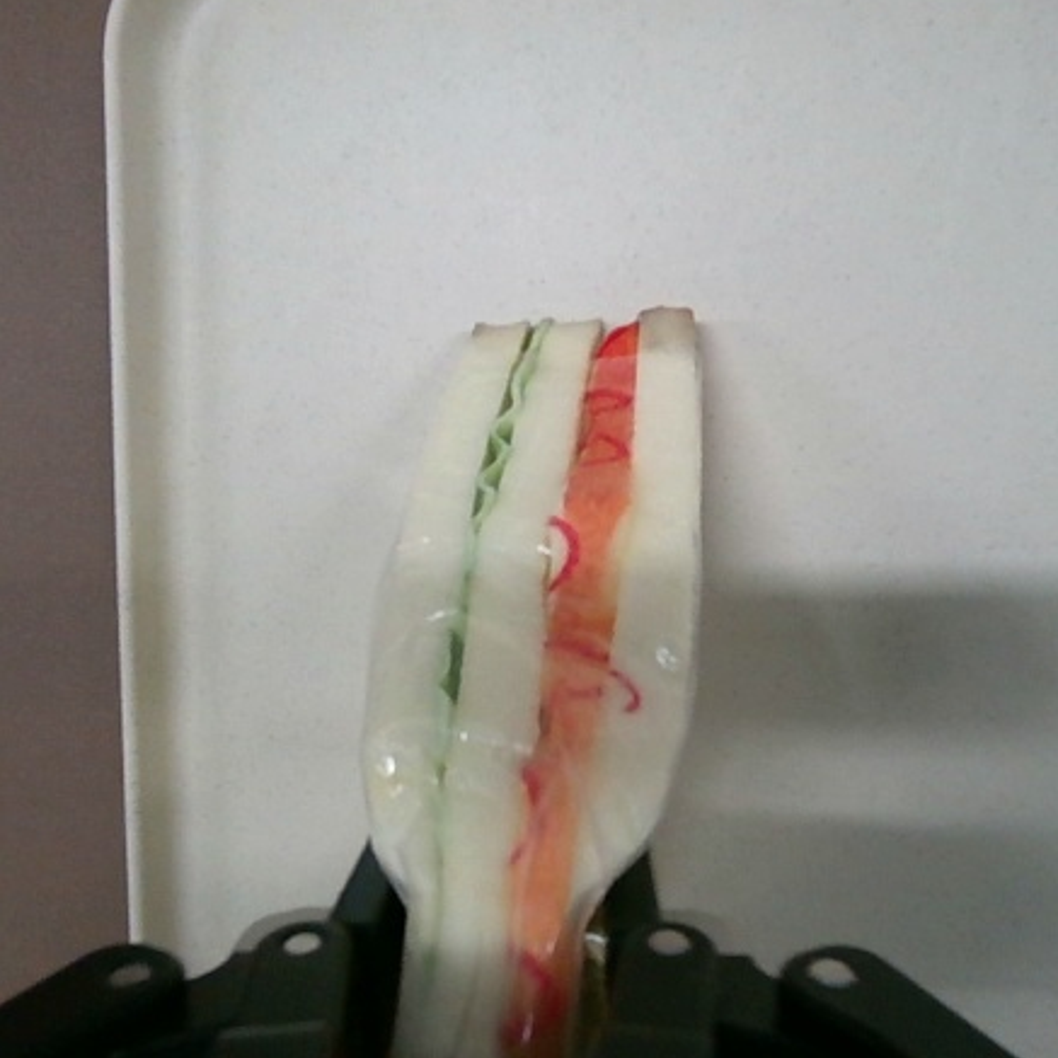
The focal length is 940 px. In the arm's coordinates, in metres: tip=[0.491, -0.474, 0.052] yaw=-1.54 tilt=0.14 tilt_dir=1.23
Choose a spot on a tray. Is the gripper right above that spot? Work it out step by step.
Tray: at (1005, 238)
Going straight down, the gripper lands at: (515, 867)
Offset right in the picture ≈ 0.092 m
Offset up in the picture ≈ 0.113 m
Picture right, in the arm's axes = (cos(yaw), sin(yaw)) = (cos(-1.54), sin(-1.54)) = (0.031, -1.000)
Picture up, in the arm's axes = (-sin(yaw), cos(yaw)) = (1.000, 0.031)
Move = offset right × picture right + offset up × picture up = 0.092 × (0.031, -1.000) + 0.113 × (1.000, 0.031) = (0.116, -0.088) m
Goal = tip + move = (0.491, -0.474) + (0.116, -0.088) = (0.607, -0.562) m
Distance to move = √(0.116² + (-0.088)²) = 0.146 m
Lined up (within 0.02 m)? 0.146 ≥ 0.02, so no
